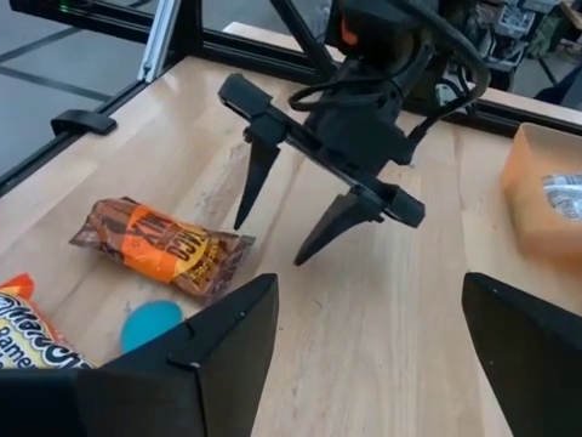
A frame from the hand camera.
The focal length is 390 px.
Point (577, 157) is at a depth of 46.4 cm.
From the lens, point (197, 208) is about 38.1 cm away.
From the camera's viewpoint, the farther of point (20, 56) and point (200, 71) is point (20, 56).
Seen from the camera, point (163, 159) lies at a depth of 42.9 cm.
